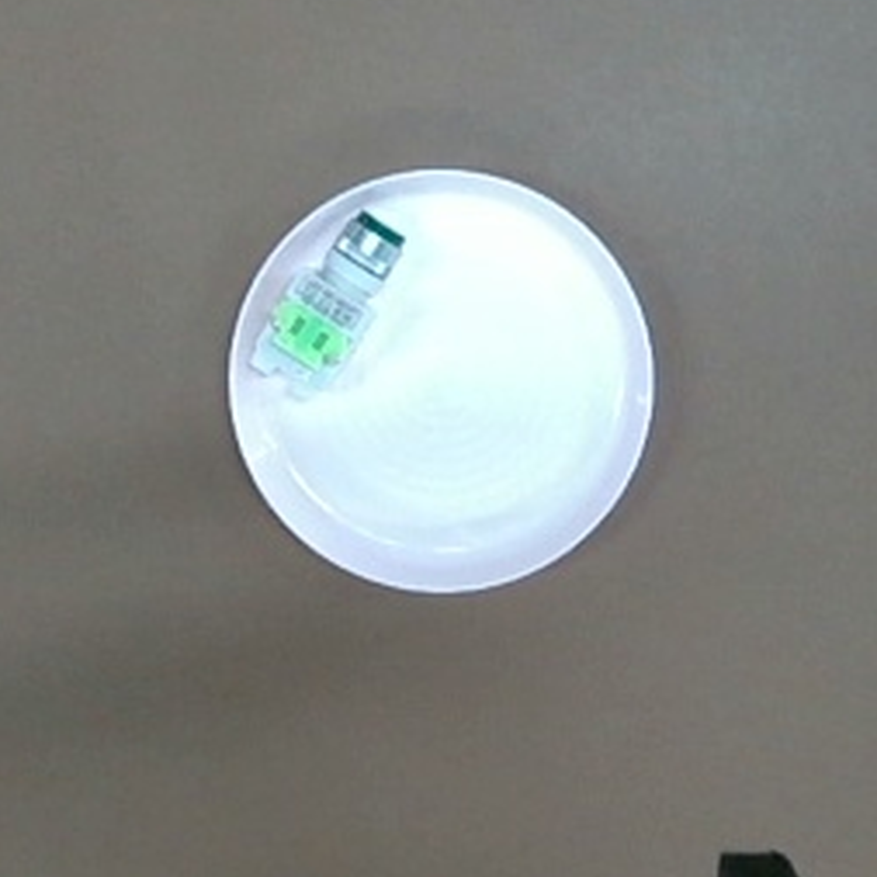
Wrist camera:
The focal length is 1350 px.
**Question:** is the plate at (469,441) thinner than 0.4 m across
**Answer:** yes

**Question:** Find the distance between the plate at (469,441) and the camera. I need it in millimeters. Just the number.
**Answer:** 599

